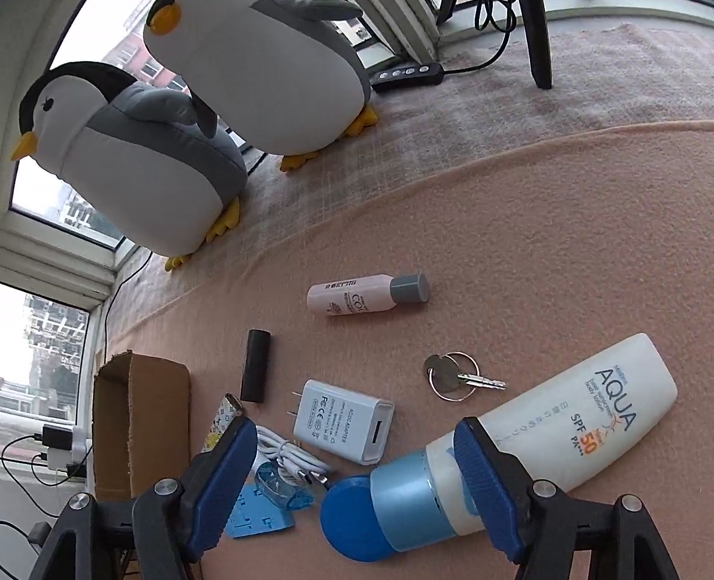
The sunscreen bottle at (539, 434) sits 10.0 cm from the camera.
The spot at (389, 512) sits 11.0 cm from the camera.
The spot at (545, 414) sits 10.3 cm from the camera.
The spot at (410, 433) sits 15.6 cm from the camera.
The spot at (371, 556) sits 12.7 cm from the camera.
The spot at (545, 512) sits 5.5 cm from the camera.
